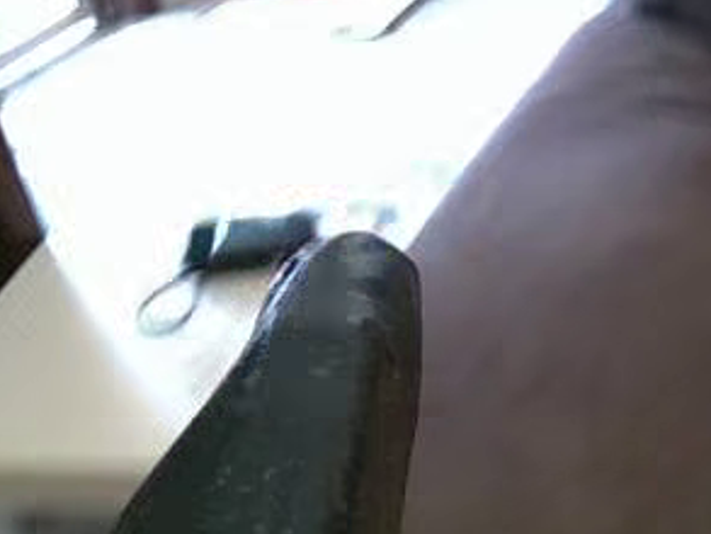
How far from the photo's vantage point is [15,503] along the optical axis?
2.688 ft

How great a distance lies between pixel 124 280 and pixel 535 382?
58.8cm

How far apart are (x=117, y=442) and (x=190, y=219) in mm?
289

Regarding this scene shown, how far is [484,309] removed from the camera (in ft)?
1.564

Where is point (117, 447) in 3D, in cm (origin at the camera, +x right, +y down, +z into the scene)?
(-17.6, 13.5, 78.3)

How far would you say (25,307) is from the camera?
94.6cm

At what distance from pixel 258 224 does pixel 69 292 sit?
0.589ft

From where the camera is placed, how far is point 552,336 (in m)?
0.456

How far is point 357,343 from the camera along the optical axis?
74mm

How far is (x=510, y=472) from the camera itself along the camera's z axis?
398mm

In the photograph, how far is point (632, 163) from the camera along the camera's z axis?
1.922 ft

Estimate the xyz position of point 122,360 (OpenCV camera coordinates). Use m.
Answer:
(-0.189, 0.076, 0.855)

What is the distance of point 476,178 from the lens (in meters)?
0.609

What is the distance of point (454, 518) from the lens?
0.386m

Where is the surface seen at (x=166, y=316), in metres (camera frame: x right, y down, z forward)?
(-0.160, 0.042, 0.886)
